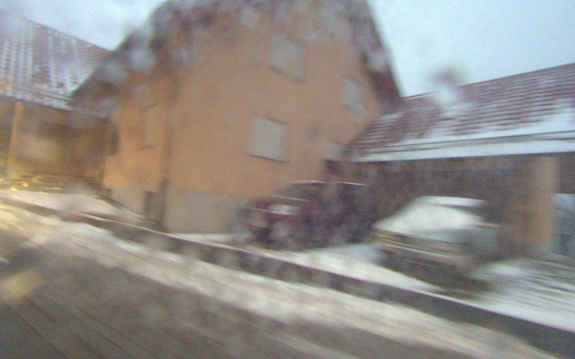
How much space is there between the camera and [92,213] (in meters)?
7.83

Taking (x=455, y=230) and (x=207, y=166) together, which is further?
(x=207, y=166)

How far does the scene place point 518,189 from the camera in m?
8.06

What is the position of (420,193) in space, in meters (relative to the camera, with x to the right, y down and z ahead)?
(4.52, 0.19, 10.14)

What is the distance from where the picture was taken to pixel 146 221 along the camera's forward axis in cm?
770

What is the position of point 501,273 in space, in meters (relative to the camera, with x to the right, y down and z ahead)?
(4.50, 1.76, 6.27)

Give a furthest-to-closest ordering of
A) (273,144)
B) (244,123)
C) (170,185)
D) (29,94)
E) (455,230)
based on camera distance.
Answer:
(29,94) > (273,144) > (244,123) > (170,185) > (455,230)

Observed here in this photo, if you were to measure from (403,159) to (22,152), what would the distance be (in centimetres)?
1408

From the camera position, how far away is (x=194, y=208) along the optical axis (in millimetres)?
7321

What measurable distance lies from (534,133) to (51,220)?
11458 millimetres

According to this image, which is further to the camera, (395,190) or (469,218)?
(395,190)

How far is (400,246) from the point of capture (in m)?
5.59

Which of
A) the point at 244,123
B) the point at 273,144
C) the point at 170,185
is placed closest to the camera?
the point at 170,185

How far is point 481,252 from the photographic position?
602 centimetres

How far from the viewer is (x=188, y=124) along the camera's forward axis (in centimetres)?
719

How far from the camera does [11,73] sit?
417 inches

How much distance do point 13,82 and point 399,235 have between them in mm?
13183

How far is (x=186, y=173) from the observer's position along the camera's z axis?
7.18m

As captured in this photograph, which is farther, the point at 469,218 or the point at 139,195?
the point at 139,195

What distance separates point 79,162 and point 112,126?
2785mm

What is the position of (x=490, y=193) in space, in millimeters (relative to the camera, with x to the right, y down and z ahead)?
(5972, 156, 8763)

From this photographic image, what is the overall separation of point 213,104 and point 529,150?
799cm

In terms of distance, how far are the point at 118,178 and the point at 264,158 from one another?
548 cm
